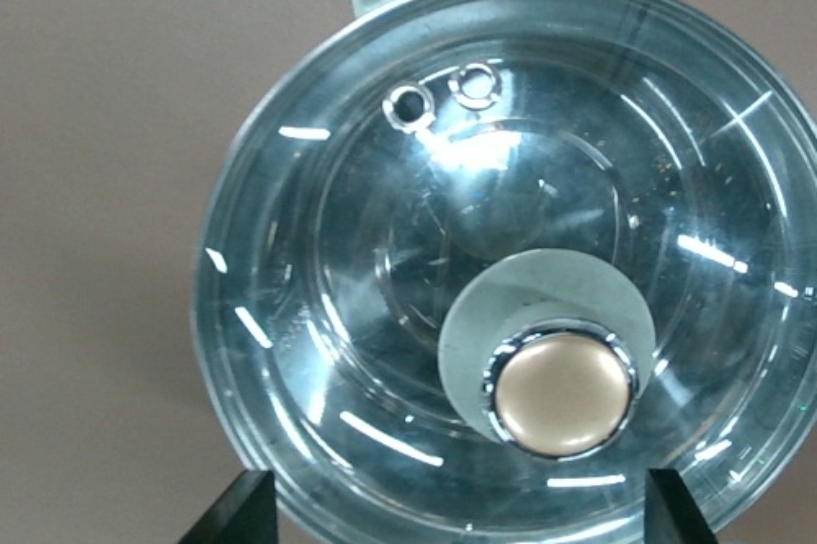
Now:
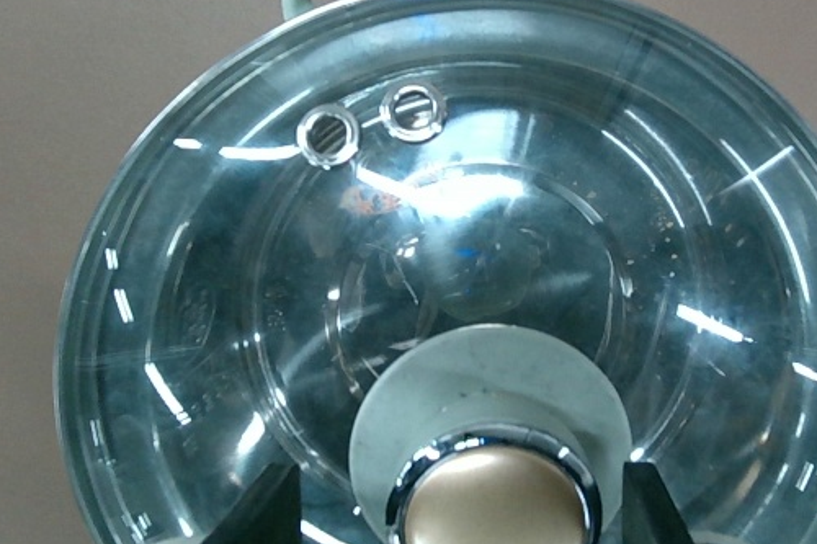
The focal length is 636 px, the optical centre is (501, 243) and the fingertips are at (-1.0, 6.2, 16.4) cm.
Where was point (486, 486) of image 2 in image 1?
[555, 366]
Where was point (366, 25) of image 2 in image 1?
[426, 13]
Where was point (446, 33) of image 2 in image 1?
[490, 16]
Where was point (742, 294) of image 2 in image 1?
[732, 221]
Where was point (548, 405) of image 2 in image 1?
[590, 309]
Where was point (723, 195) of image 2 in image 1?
[713, 137]
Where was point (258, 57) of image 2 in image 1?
[343, 42]
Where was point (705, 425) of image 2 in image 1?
[701, 337]
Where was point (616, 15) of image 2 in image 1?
out of view
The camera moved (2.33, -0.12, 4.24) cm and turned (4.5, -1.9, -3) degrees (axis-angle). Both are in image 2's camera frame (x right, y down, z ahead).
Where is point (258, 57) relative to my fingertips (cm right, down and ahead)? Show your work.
Same point in image 1: (343, 42)
Lens distortion: small
Without the rotation = (343, 42) rotated by (-4.5, 1.9, 3) degrees = (377, 90)
Disparity in x = 377 - 258 = 119 px
Pixels from centre = 377 - 501 = -124 px
Depth = (focal length * move right - pixels from centre * move ahead) / disparity = (636 * 2.33 - (-124) * 4.24) / 119 = (1481.88 - (-525.76)) / 119 = 2007.64 / 119 = 16.9 cm
Right of the camera = (x - centre x) * depth / focal length = (258 - 501) * 16.9 / 636 = -6.5 cm
Down from the camera = (y - centre y) * depth / focal length = (57 - 243) * 16.9 / 636 = -4.9 cm
From the fingertips = (right, down, depth) - fingertips = (-6.5, -4.9, 16.9) - (-1.0, 6.2, 16.4) = (-5.5, -11.1, 0.5) cm
Between the fingers? no
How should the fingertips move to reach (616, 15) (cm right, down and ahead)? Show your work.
Same point in image 1: out of view, so can't triangulate
Depth by eye ~ 16.1 cm
Right of the camera = (x - centre x) * depth / focal length = (616 - 501) * 16.1 / 636 = 2.9 cm
Down from the camera = (y - centre y) * depth / focal length = (15 - 243) * 16.1 / 636 = -5.8 cm
From the fingertips = (right, down, depth) - fingertips = (2.9, -5.8, 16.1) - (-1.0, 6.2, 16.4) = (3.9, -12.0, -0.3) cm
Between the fingers? no
